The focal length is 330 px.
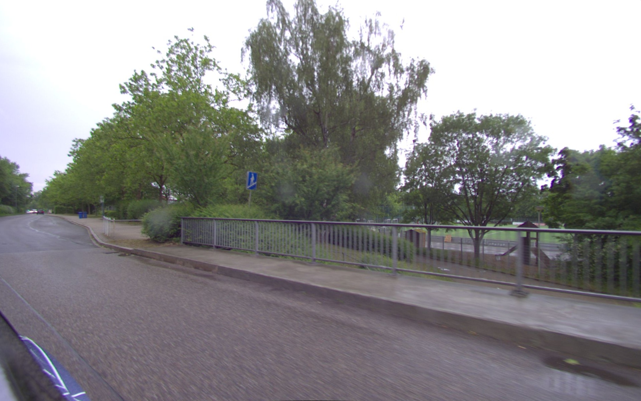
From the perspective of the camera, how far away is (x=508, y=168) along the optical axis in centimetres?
2899

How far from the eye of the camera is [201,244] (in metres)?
11.3

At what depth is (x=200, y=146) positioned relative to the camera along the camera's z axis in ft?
38.8

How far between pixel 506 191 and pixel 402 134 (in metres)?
17.4

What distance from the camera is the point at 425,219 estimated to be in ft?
134

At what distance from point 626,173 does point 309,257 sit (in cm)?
1877

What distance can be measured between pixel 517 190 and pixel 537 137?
4589 mm

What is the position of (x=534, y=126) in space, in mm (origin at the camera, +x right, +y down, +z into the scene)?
(18545, -6031, 28245)

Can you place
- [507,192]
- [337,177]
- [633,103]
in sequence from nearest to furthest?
[337,177] < [633,103] < [507,192]

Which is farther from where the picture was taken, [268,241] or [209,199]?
[209,199]

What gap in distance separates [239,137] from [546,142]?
2495 centimetres

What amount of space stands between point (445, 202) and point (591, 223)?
38.1ft

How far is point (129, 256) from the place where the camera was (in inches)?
452

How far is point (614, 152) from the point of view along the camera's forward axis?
2267 cm

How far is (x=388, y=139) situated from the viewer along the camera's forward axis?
1829 centimetres

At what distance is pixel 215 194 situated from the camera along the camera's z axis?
44.7 ft

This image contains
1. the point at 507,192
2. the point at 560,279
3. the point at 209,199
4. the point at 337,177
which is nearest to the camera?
the point at 337,177

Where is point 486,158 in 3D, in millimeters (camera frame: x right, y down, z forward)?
(14801, -3469, 28833)

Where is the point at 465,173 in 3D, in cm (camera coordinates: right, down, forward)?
(1278, -209, 2833)

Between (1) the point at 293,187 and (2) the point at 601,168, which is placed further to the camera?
(2) the point at 601,168

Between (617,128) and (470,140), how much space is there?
8726 mm

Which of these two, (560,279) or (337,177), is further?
(560,279)

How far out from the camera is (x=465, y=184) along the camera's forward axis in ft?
116
